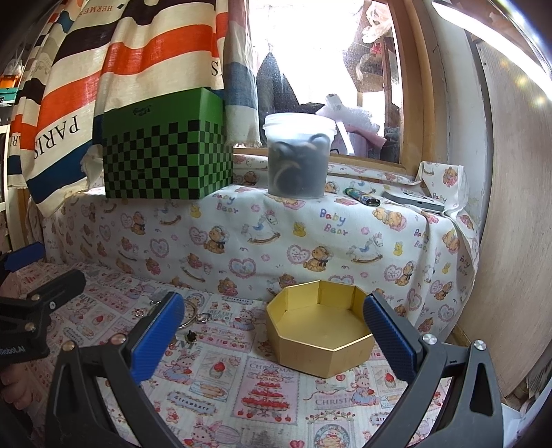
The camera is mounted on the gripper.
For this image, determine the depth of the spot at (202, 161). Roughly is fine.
22 cm.
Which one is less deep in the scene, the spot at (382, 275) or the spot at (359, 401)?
The spot at (359, 401).
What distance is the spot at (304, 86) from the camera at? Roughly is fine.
66 cm.
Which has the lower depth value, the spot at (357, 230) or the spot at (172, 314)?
The spot at (172, 314).
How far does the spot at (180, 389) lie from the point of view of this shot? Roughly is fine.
13 cm.
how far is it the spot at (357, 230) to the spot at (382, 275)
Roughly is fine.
7 cm.
